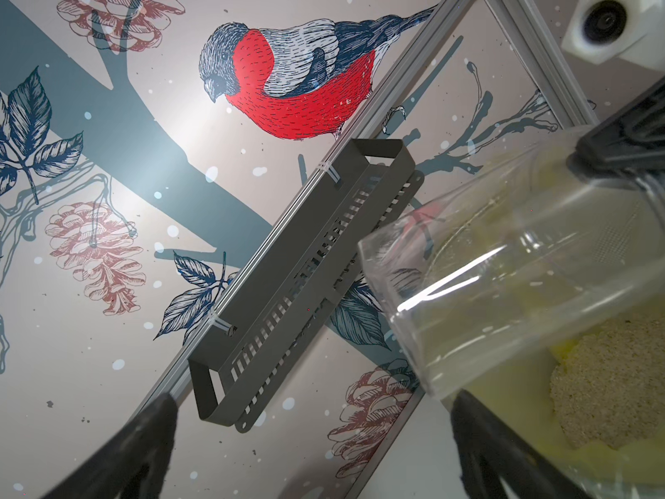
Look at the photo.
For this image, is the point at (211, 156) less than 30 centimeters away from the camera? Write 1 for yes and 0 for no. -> 0
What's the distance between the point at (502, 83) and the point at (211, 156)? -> about 59 centimeters
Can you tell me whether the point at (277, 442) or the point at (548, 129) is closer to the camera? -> the point at (277, 442)
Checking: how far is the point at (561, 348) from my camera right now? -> about 40 centimeters
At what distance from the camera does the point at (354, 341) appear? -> about 57 centimeters
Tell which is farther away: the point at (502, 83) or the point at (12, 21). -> the point at (502, 83)
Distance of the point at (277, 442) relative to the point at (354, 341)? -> about 23 centimeters
